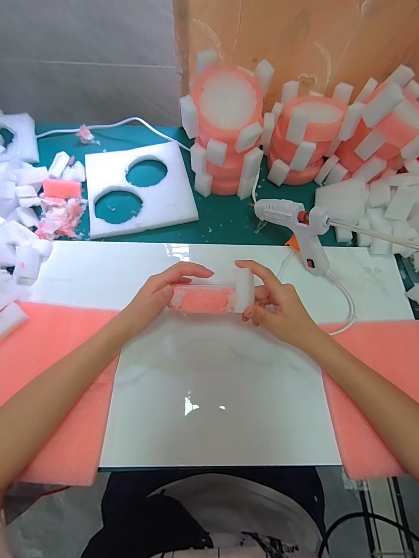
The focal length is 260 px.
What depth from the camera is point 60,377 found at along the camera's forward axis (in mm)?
276

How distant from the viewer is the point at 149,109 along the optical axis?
0.628 meters

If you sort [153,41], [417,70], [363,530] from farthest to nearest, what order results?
[363,530] → [153,41] → [417,70]

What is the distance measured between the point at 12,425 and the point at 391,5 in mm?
672

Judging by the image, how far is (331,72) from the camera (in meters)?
0.421

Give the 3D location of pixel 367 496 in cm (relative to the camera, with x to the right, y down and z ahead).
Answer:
(55.4, 76.4, 89.7)

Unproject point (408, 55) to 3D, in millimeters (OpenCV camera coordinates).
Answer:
(313, -352, 401)

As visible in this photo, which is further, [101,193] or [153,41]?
[153,41]

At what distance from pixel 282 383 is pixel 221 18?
1.621 ft

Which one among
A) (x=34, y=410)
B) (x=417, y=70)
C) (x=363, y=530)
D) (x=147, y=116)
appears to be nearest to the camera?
(x=34, y=410)

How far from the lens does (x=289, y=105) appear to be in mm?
422

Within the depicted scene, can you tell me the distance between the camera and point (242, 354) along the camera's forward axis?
34.4 centimetres

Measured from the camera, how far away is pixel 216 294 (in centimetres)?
28.1

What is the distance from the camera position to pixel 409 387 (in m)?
0.321

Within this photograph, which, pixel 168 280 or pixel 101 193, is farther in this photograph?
pixel 101 193

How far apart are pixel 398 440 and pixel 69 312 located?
1.370 ft

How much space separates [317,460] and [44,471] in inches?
12.09

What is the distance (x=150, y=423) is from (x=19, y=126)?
1.831ft

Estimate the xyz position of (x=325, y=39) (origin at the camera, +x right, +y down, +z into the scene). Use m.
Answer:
(0.173, -0.359, 0.382)

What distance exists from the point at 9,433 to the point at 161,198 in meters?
0.360

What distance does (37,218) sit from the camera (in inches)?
16.50

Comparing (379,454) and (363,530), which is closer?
(379,454)

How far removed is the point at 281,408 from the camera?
0.325 meters
